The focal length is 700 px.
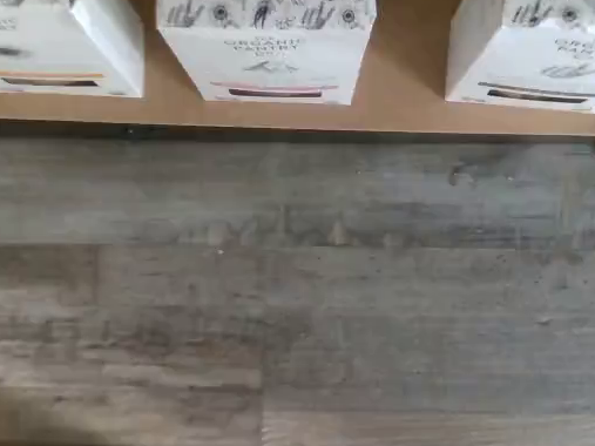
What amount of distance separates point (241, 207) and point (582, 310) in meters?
0.317

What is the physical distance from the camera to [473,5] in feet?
1.587

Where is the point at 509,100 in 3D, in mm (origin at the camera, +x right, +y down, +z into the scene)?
(165, -95, 549)

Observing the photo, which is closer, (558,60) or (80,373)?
(558,60)

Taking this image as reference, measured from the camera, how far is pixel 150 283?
0.634 meters

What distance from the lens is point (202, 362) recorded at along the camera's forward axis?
2.055 feet

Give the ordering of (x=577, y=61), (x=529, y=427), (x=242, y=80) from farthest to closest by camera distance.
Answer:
(x=529, y=427), (x=242, y=80), (x=577, y=61)

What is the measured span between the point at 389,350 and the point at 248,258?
149 millimetres

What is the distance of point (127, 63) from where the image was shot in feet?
1.719

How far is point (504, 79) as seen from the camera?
49.2 cm

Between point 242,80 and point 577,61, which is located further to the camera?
point 242,80

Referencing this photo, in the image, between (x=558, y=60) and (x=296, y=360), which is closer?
(x=558, y=60)

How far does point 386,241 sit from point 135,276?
228 mm

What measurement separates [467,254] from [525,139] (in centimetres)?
11.6

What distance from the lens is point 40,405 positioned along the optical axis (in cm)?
62.5

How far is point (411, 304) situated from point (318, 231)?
105 mm

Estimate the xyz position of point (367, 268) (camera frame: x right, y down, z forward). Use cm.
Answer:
(6.3, 4.1, 63.3)

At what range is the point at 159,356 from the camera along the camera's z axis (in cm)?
62.8

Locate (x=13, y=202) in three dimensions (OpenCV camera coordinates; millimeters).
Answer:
(-256, -19, 642)

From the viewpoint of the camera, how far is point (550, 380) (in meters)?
0.622

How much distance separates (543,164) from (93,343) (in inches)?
17.09

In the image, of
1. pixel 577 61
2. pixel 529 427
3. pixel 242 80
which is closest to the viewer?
pixel 577 61

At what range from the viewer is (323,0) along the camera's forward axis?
39.1 cm
